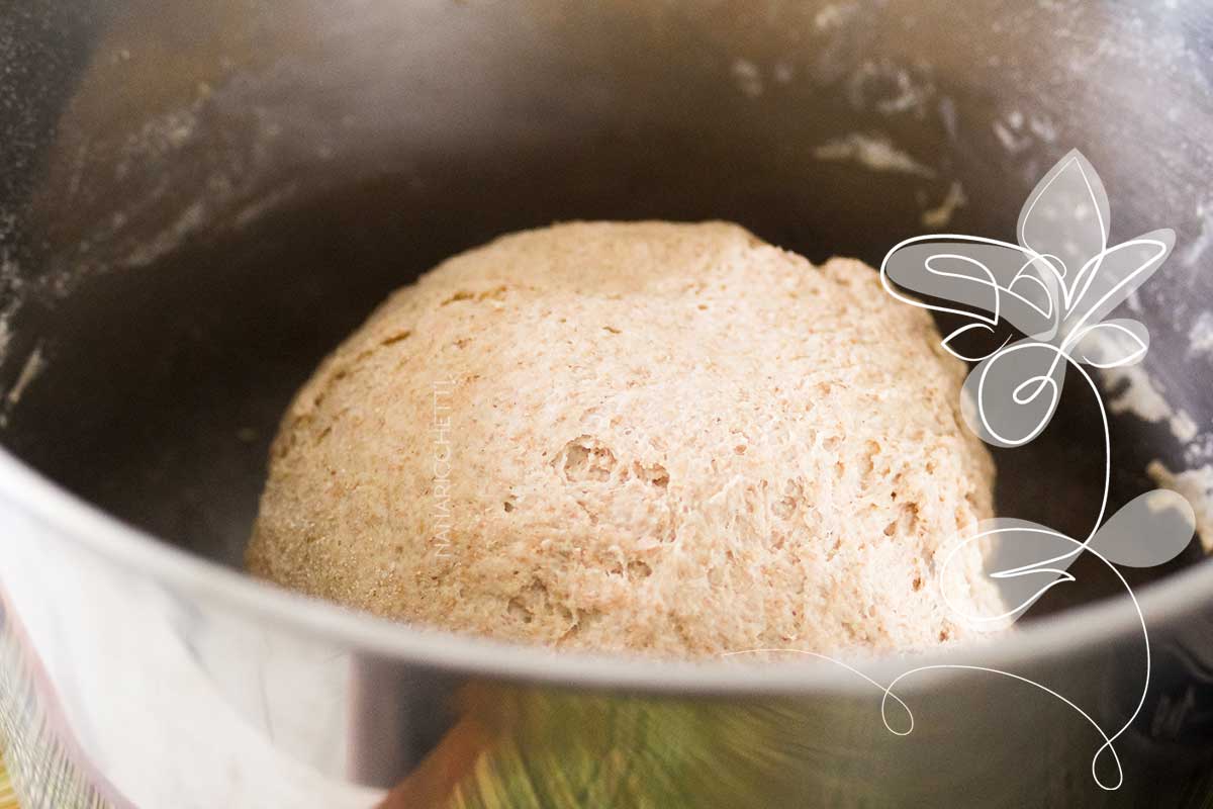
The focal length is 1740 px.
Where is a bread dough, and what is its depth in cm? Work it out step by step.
Location: (636, 452)
Opposite edges: (272, 452), (988, 458)
Span in the image = sqrt((988 - 272)^2 + (458 - 452)^2) = 716 px
Real span: about 16.0 cm
Distance = focal length * real span / span in the image = 1740 * 16.0 / 716 = 38.9 cm
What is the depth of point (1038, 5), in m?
0.435
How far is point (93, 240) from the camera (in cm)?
43.0
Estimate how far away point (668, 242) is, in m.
0.443
